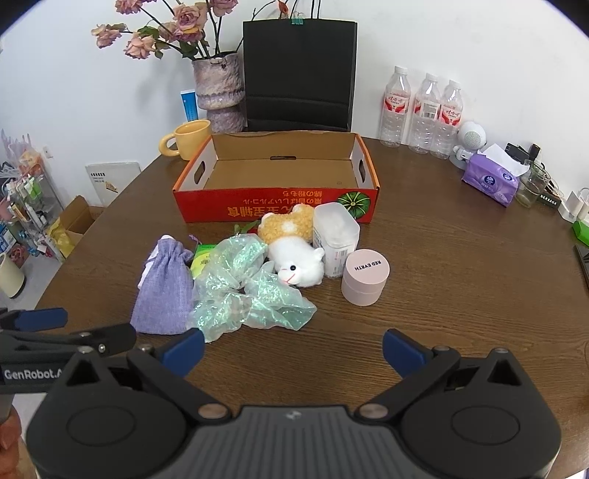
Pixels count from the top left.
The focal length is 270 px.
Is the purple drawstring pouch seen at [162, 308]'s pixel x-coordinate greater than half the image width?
no
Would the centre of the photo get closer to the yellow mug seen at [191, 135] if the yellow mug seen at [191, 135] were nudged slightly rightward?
yes
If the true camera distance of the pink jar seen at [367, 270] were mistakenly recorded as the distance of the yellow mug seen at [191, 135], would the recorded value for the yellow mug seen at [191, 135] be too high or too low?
too low
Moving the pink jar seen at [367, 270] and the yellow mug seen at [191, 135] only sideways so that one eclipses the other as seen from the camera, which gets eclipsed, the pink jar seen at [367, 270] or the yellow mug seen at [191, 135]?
the yellow mug
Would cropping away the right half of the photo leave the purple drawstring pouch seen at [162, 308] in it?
yes
